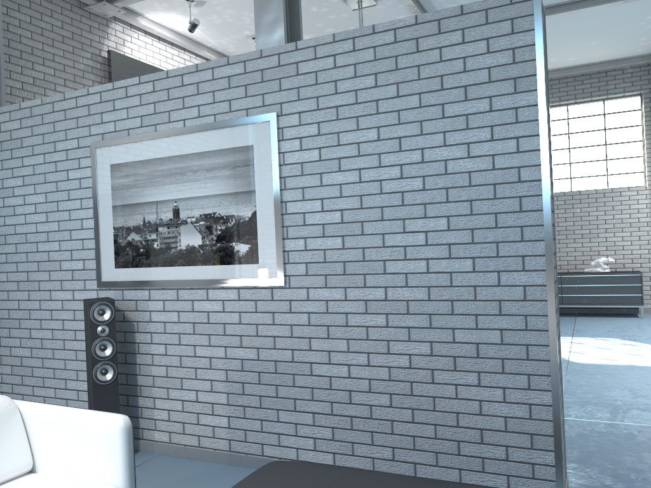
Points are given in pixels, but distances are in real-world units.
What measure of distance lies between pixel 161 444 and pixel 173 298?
3.18 feet

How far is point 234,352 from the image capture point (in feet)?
11.3

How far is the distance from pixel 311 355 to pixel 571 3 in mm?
5571

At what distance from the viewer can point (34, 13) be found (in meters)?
5.33

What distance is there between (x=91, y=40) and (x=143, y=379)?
13.0 feet

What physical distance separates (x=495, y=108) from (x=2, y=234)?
373 centimetres

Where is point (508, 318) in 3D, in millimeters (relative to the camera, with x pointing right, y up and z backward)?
(899, -363, -2763)

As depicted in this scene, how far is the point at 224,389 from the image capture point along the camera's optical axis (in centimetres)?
349

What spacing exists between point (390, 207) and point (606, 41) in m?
6.67

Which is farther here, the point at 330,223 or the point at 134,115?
the point at 134,115

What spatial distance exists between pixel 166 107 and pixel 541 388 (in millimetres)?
2768

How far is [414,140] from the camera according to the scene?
116 inches

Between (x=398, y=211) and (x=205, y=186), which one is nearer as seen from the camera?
(x=398, y=211)

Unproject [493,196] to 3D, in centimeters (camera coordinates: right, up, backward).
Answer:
(83, 24, -278)

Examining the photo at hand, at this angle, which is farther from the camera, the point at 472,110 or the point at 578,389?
the point at 578,389

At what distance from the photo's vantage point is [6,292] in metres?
4.35

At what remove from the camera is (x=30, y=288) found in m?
4.23

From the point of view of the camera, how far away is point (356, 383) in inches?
123

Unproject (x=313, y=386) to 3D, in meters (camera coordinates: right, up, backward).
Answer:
(-0.07, -0.81, -3.23)

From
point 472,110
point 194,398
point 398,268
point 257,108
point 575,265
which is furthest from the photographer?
point 575,265

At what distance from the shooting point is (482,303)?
282 centimetres

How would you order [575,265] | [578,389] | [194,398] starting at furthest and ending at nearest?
[575,265] > [578,389] > [194,398]

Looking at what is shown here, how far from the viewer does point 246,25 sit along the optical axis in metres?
6.78
